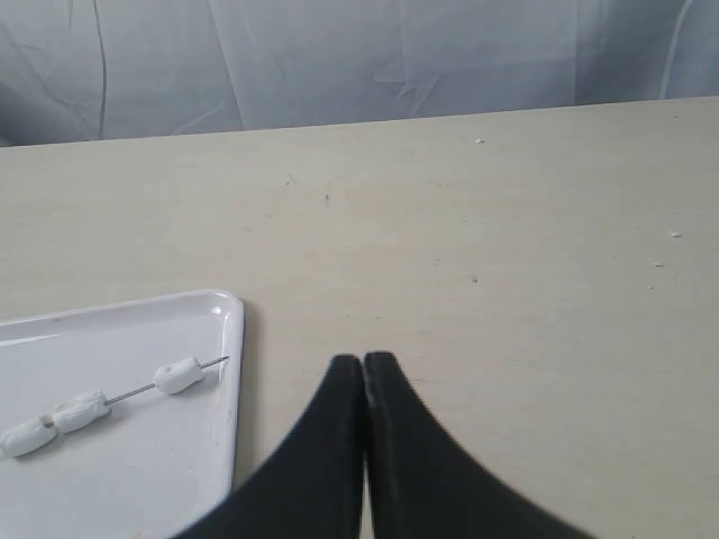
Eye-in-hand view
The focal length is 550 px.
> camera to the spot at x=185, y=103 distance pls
Depth: 34.0 inches.
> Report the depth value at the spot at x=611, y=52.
Maybe 29.5 inches.
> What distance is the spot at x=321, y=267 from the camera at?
The depth is 17.8 inches.
